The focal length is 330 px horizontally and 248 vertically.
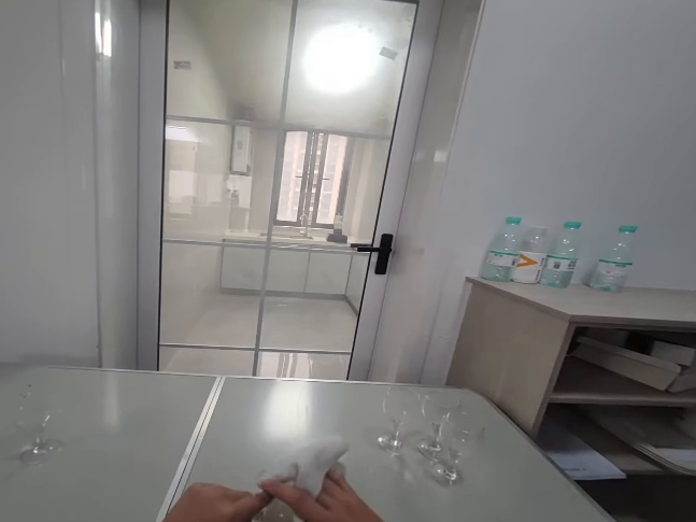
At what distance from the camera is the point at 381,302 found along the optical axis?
3.793 ft

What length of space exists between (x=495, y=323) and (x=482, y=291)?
105 millimetres

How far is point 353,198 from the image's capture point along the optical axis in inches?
140.94

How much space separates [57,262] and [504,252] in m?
1.135

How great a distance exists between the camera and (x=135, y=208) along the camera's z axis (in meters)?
0.929

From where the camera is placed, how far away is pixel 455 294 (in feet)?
3.179

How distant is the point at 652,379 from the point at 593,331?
0.605 ft

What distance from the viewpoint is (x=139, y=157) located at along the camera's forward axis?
89.1 cm

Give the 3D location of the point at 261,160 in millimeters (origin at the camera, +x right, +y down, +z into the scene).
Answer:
(-813, -1238, 3013)

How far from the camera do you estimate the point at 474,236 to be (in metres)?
0.922

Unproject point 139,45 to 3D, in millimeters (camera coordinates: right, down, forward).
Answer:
(-546, -750, 795)

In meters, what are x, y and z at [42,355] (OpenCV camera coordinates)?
(-0.836, 0.346, 0.803)

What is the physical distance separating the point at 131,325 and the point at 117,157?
711mm

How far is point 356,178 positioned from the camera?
347.7 cm

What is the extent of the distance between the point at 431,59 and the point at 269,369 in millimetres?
4126

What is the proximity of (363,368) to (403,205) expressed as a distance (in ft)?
2.489

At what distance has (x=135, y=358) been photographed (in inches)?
42.22

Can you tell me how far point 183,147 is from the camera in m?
2.737
